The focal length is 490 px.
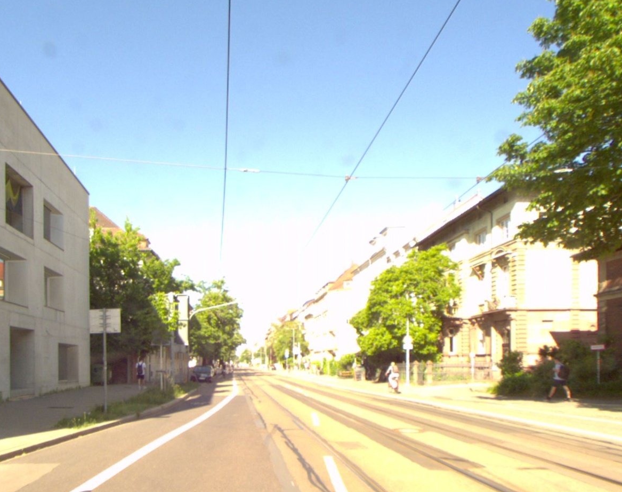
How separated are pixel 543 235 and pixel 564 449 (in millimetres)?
8744

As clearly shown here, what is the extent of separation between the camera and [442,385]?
1226 inches

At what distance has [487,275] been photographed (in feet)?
125

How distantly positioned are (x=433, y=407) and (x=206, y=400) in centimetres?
1000

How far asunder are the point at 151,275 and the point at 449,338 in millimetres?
23757

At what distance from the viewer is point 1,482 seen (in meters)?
6.53

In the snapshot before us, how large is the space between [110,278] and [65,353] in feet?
33.5

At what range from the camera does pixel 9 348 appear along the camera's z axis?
17.9 m

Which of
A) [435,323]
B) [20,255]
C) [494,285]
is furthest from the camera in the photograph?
[435,323]

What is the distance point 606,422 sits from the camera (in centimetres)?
1392

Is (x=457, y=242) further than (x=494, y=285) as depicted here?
Yes

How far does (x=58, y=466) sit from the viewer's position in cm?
762

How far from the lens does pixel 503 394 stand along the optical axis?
23.0 meters

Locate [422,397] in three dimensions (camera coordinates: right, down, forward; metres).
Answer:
(5.21, 7.13, 22.60)

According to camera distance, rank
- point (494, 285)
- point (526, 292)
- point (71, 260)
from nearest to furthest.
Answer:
point (71, 260) → point (526, 292) → point (494, 285)

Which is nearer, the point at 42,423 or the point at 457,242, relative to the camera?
the point at 42,423

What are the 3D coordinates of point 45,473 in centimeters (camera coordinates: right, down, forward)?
(-448, 372, 710)

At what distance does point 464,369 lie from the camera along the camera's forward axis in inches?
1524

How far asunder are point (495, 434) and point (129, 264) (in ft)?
93.9

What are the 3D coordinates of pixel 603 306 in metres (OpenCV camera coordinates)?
(15.10, 3.42, 27.35)

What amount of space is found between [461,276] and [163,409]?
29709 millimetres

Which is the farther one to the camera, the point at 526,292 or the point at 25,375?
the point at 526,292

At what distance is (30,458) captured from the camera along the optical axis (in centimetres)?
845
